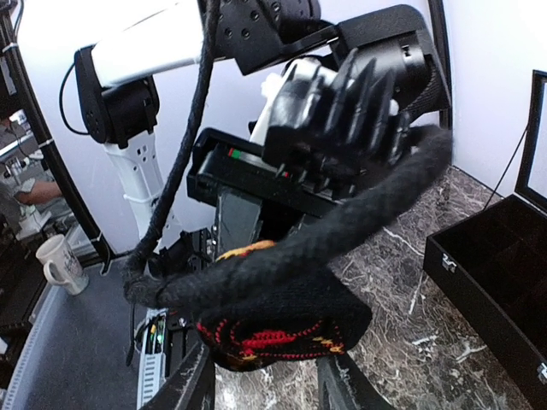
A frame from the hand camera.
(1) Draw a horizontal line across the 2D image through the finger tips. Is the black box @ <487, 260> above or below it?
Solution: above
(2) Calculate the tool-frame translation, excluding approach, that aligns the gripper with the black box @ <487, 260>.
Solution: 13.6 in right, then 5.7 in down
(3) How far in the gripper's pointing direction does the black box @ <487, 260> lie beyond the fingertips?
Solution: 8.9 in
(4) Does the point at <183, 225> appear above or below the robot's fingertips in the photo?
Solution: above
